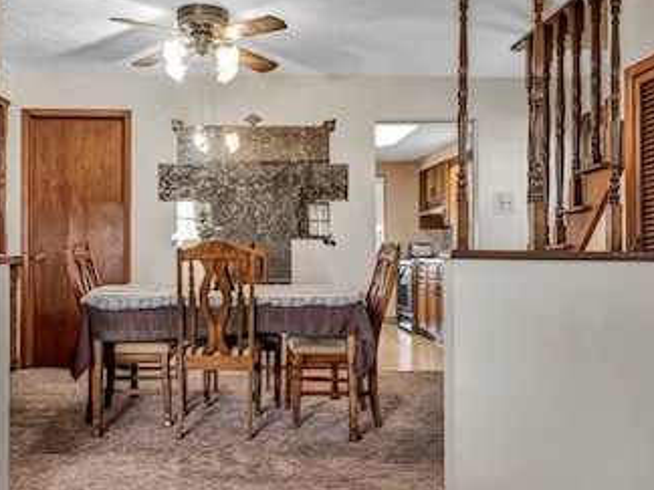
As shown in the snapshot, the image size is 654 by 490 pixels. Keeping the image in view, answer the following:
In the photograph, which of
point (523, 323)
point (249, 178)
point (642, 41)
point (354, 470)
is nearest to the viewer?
point (523, 323)

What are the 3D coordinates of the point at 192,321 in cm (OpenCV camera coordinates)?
(-69, 39, 366)

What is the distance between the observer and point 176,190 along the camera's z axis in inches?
231

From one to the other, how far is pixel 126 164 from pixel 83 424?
263cm

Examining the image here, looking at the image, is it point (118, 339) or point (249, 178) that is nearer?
point (118, 339)

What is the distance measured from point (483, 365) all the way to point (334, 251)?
352 centimetres

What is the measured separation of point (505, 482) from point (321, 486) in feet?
2.34

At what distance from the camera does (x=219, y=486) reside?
283cm

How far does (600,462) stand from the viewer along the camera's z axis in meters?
2.65

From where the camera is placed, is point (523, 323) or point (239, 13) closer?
point (523, 323)

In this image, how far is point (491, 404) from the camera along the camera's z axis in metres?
2.61

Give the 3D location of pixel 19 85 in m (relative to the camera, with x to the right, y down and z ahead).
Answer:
(-2.49, -1.29, 5.66)

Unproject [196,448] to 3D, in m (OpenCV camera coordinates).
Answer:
(-0.62, 0.97, 3.39)

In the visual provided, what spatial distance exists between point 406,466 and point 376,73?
12.0 feet

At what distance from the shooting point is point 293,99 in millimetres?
6045

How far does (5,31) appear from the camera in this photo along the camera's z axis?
4596mm

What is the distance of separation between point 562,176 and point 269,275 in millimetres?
2398

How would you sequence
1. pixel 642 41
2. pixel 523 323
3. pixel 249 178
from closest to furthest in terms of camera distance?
pixel 523 323, pixel 642 41, pixel 249 178

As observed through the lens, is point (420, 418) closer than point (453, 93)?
Yes

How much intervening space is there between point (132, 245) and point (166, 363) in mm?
2280

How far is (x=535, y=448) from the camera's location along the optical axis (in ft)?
8.59

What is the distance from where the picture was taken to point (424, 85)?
6225 millimetres

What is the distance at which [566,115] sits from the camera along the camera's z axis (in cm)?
522
